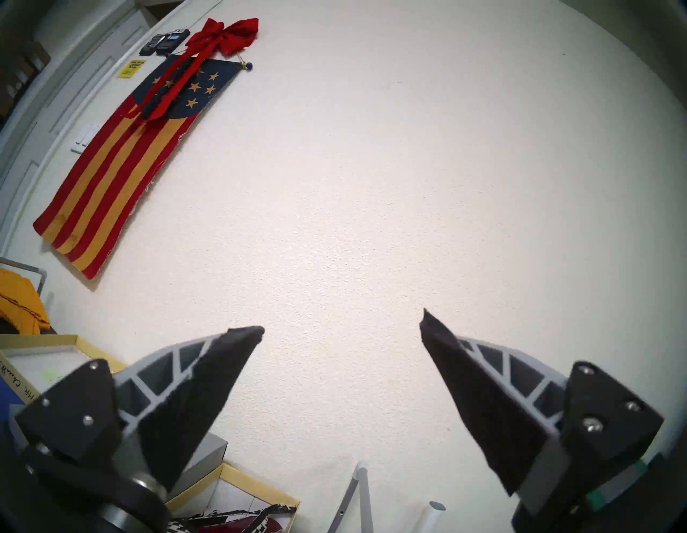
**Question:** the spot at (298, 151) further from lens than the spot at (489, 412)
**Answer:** yes

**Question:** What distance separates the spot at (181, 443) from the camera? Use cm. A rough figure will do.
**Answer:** approx. 6 centimeters

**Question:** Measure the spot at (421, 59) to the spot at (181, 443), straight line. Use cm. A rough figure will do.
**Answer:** approx. 95 centimeters

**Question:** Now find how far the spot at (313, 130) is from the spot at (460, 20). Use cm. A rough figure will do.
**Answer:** approx. 76 centimeters

